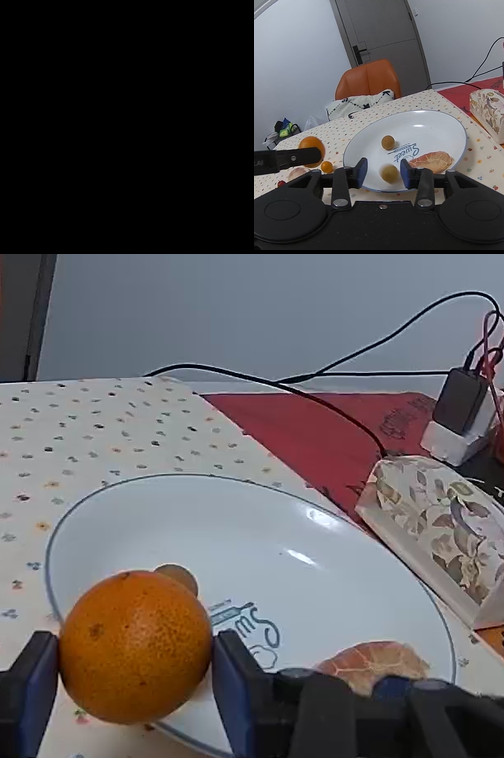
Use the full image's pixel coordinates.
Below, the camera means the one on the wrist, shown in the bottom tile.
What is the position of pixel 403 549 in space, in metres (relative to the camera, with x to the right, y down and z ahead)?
(0.112, 0.031, 0.441)

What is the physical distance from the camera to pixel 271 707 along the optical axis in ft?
0.356

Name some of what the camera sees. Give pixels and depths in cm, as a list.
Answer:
- white plate (352, 559): 36.6 cm

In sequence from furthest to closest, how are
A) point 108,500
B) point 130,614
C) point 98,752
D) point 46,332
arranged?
point 46,332 → point 108,500 → point 98,752 → point 130,614

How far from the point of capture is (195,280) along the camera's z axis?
1.289 metres

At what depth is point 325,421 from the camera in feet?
2.137

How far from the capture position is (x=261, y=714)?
0.349 ft

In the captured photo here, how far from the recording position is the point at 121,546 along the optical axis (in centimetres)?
32.1

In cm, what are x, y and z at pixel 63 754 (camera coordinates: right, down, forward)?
(-7.2, 10.1, 22.5)

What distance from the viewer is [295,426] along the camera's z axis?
1.989ft

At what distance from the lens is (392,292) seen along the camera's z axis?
96.6 cm

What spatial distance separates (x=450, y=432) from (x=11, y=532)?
50.8 centimetres

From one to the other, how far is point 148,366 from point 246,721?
1419 millimetres

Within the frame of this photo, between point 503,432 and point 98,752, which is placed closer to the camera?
point 98,752

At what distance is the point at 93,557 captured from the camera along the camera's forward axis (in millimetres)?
298

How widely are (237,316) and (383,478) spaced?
2.788 ft

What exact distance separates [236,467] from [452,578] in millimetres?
190

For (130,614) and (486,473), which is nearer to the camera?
(130,614)
